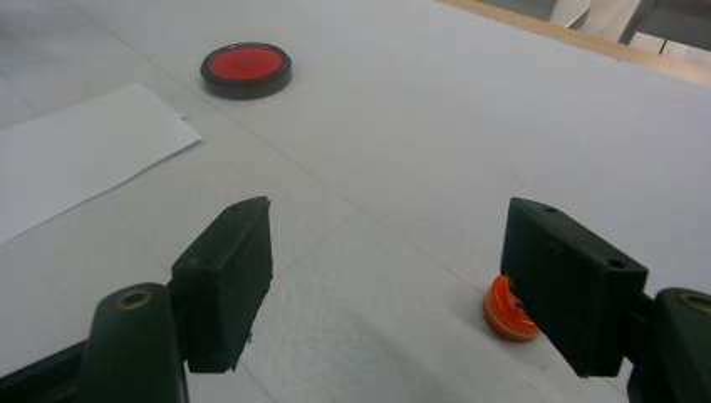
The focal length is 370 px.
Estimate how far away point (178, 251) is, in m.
0.176
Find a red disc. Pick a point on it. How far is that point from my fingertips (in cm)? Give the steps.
Where the fingertips would meet: pixel (383, 222), depth: about 11.2 cm
Red disc: pixel (245, 62), depth: about 28.3 cm
Forward = object depth - fingertip depth = 28.3 - 11.2 = 17.1 cm
Right of the fingertips: about -9.4 cm
Down from the fingertips: about -11.4 cm
Total distance = sqrt(forward^2 + right^2 + down^2) = sqrt(17.1^2 + (-9.4)^2 + (-11.4)^2) = 22.6 cm
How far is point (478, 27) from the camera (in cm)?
37.0
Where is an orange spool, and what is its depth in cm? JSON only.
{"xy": [510, 323], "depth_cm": 14.4}
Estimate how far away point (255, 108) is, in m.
0.261
